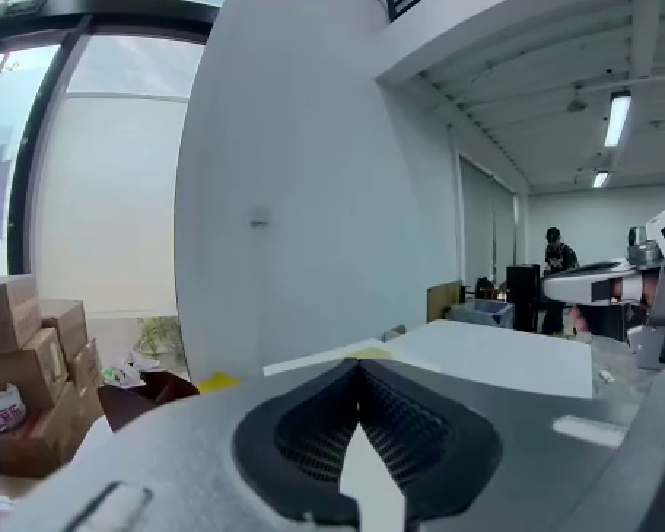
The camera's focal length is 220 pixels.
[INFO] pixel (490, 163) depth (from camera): 262 cm
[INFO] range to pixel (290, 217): 108 cm
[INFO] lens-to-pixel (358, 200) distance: 130 cm
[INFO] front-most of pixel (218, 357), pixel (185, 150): pixel (185, 150)
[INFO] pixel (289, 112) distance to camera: 102 cm
